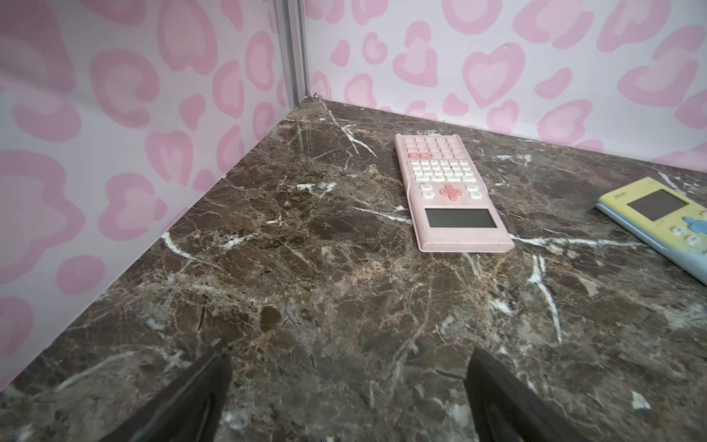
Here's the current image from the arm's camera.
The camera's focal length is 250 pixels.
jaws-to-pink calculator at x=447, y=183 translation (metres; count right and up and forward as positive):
(0.105, 0.002, 0.185)
